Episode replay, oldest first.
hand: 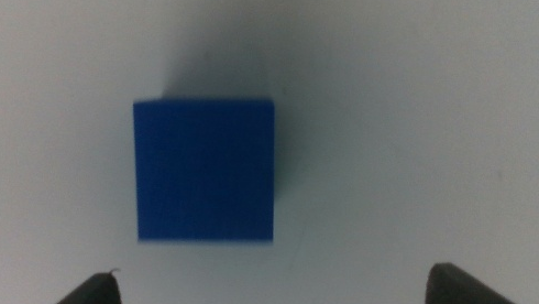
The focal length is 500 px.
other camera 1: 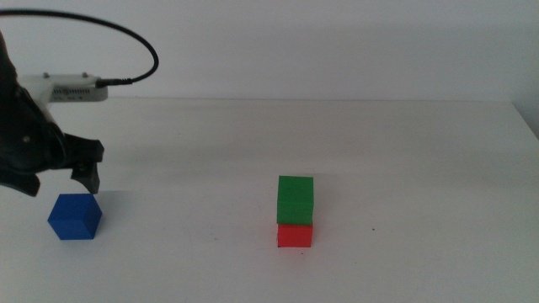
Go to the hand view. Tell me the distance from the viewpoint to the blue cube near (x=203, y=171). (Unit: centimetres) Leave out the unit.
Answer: 17.5
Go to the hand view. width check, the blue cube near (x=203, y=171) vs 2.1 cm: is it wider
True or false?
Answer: True
